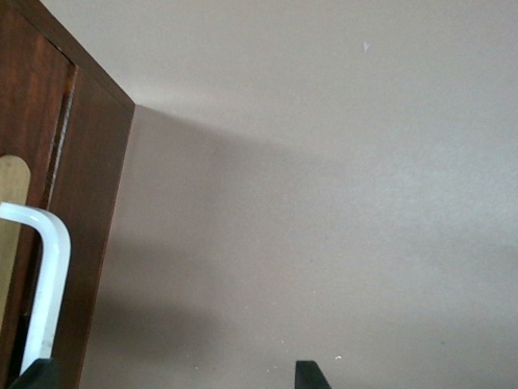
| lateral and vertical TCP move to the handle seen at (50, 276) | Left: 5.5 cm and up: 4.1 cm. |
